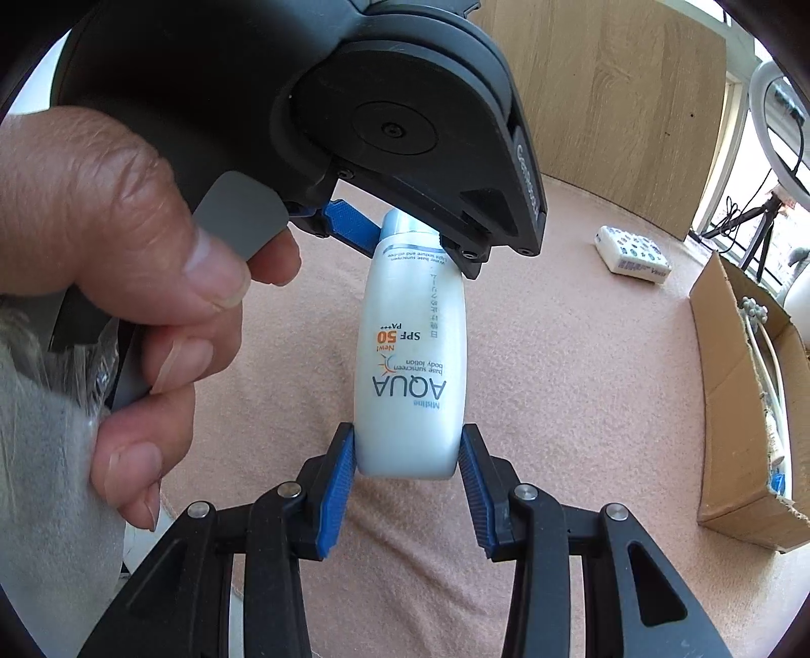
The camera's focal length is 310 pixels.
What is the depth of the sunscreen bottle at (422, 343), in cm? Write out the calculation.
True size ≈ 4.7 cm
Edge pixels: (357, 341), (466, 346)
Size in the image = √((466 − 357)² + (346 − 341)²) = 109 px
Depth = focal length × true size ÷ size in the image = 310 × 4.7 ÷ 109 = 13.4 cm
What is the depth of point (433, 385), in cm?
12.7
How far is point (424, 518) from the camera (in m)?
0.16
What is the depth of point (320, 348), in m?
0.25
